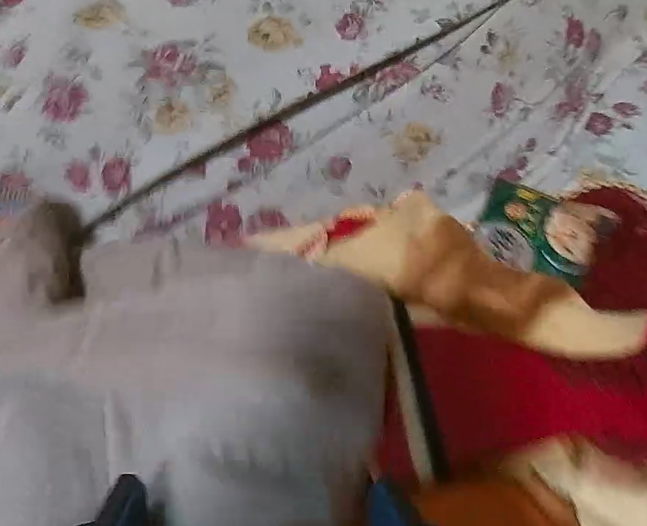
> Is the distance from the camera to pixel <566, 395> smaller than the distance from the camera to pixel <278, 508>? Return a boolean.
false
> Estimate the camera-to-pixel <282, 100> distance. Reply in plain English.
The distance from the camera to pixel <282, 100> is 0.23 metres.
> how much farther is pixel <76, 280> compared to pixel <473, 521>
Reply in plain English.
Pixel <76, 280> is farther from the camera than pixel <473, 521> by 0.08 metres.
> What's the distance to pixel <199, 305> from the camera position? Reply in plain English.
The distance from the camera to pixel <199, 305> is 0.15 metres.
